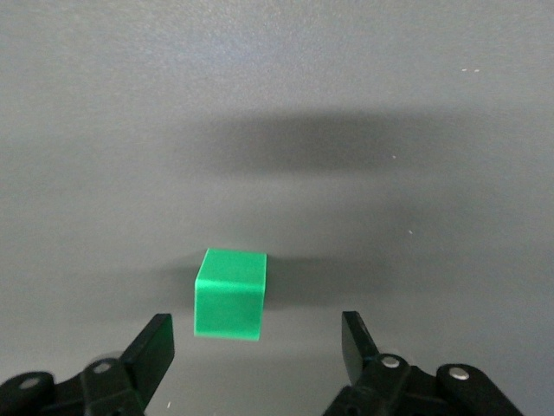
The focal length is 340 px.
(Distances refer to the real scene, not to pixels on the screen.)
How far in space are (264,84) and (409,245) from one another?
0.12 metres

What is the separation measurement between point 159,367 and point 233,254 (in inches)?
2.91

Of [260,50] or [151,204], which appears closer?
[260,50]

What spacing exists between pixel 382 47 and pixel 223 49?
76 millimetres

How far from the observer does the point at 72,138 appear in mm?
174

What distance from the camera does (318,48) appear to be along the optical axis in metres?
0.16

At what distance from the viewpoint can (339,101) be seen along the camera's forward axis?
0.17 meters

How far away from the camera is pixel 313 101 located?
0.17 m

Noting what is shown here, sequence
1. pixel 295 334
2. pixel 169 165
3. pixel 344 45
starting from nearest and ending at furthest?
pixel 344 45 < pixel 169 165 < pixel 295 334

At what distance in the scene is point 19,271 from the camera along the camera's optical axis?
0.20 meters

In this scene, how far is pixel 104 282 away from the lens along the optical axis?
206 mm

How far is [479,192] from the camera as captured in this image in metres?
0.19

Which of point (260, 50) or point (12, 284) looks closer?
point (260, 50)

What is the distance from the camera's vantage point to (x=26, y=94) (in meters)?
0.17

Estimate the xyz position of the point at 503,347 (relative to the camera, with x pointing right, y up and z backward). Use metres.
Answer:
(0.152, -0.093, -0.226)

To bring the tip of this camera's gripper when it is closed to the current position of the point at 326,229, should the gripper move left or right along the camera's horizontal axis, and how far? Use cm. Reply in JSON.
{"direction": "right", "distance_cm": 3.7}

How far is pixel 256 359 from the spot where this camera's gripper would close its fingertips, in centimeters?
7.5

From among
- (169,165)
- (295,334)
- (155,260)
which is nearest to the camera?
(169,165)

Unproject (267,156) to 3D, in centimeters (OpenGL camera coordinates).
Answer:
(-0.6, 2.9, -17.8)

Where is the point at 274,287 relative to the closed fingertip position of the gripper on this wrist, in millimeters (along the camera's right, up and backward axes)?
(7, 15, -44)

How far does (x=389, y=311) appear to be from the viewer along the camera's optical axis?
0.21 metres

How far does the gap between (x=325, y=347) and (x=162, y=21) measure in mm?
212

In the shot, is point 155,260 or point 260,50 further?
point 155,260

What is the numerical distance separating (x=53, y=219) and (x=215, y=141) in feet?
0.34

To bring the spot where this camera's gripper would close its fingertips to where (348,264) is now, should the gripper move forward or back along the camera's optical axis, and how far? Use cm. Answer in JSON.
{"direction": "forward", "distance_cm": 3.8}

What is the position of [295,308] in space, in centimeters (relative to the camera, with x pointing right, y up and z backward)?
(1.0, -6.2, -21.4)

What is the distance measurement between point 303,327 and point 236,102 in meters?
0.14
